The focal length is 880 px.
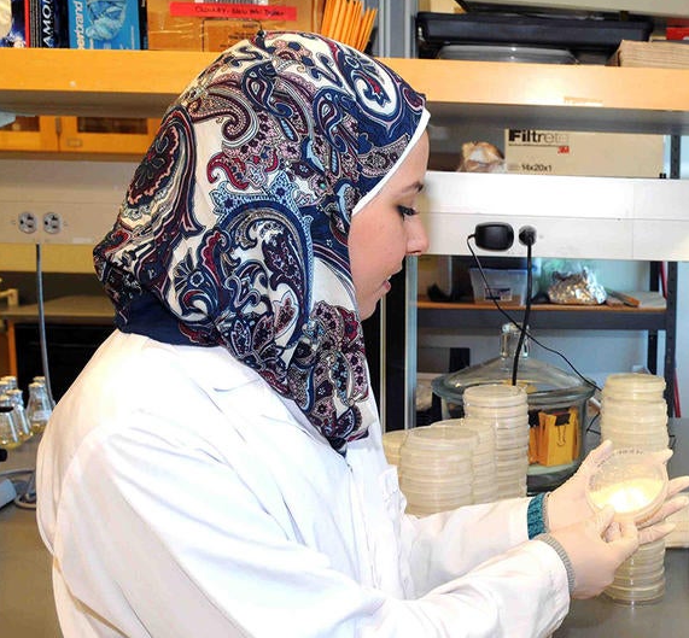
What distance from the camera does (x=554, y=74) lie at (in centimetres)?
146

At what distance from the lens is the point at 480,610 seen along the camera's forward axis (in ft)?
2.87

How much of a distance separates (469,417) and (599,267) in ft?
9.42

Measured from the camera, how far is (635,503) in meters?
1.09

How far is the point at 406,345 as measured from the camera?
1.85 meters

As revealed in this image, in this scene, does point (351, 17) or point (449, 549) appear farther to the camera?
point (351, 17)

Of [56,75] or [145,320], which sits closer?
[145,320]

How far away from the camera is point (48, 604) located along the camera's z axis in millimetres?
1262

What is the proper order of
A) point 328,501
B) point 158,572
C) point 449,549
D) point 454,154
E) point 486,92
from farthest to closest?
point 454,154 → point 486,92 → point 449,549 → point 328,501 → point 158,572

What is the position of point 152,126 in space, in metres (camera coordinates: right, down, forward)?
(-0.84, -0.85, 3.84)

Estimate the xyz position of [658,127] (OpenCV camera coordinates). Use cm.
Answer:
(65, -40, 182)

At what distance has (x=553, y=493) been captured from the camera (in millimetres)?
1123

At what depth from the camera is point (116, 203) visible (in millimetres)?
1806

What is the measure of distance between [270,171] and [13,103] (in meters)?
1.12

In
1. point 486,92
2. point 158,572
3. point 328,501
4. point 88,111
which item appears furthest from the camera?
point 88,111

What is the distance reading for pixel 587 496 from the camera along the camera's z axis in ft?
3.56

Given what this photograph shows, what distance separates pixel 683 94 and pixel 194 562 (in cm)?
115

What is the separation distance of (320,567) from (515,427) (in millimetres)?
692

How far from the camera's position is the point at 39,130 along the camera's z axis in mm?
3947

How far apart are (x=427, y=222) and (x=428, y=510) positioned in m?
0.61

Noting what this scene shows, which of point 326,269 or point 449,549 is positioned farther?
point 449,549

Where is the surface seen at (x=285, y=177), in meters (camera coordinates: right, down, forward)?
(-0.05, -0.13, 0.80)

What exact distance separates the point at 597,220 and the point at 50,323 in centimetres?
289
